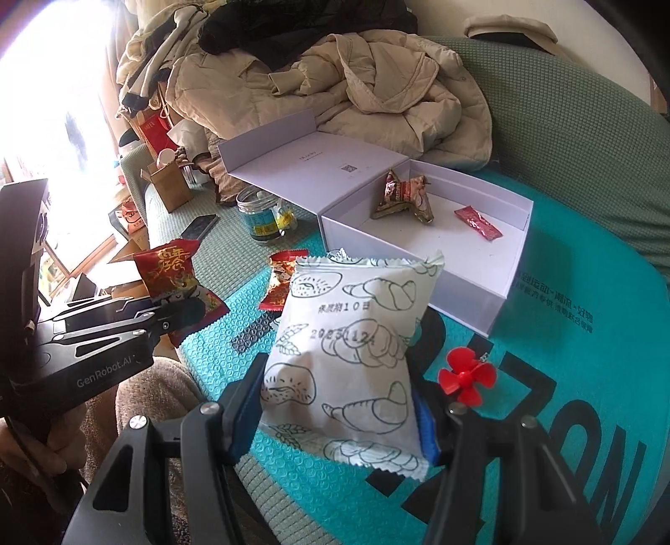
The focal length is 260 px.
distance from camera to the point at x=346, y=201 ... 32 centimetres.
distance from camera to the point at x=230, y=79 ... 40 centimetres.
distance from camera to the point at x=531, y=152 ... 37 centimetres.
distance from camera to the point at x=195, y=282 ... 17 centimetres.
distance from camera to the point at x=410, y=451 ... 8 centimetres.
